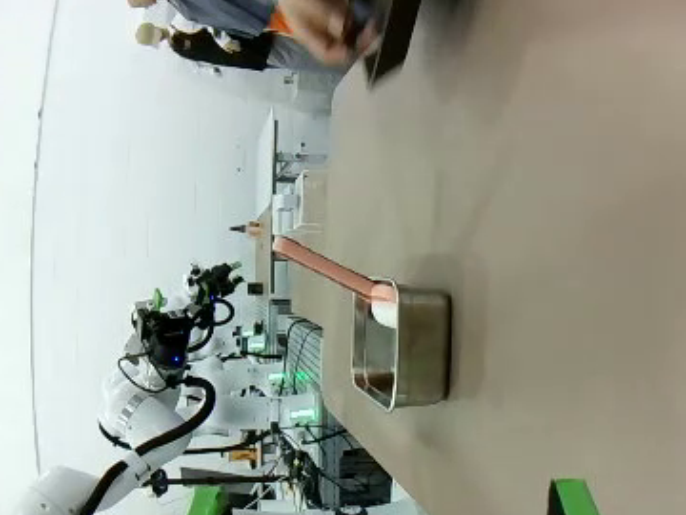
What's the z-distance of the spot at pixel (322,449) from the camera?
about 2.22 m
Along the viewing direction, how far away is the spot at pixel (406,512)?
about 1.11 m
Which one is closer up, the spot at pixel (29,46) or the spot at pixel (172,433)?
the spot at pixel (172,433)
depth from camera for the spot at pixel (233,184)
about 4.38 m
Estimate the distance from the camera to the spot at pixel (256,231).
about 4.05 m
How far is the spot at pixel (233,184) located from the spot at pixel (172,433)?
about 3.25 m
